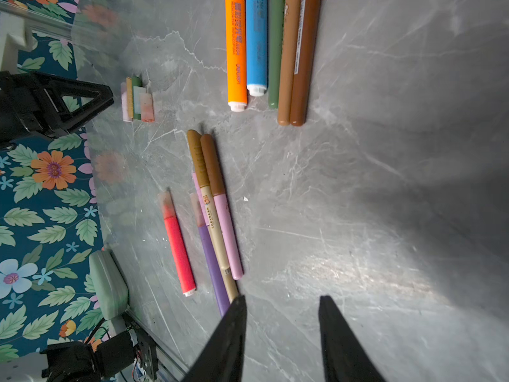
### When passing the brown pen at (308, 25) over to the red pen at (172, 226), does the object travel leftward in the photo?
yes

### If a scanner read this picture from top to bottom, which of the brown cap at (210, 155) or the brown pen at (308, 25) would get scanned first?
the brown pen

### Facing the camera, which way do I nudge the brown pen at (308, 25) so it gets nearer the brown cap at (210, 155), my left or right?
right

### Picture a shutter sliding down over the image from the top. Which gets covered first: the red pen at (172, 226) or the brown cap at (210, 155)?
the brown cap

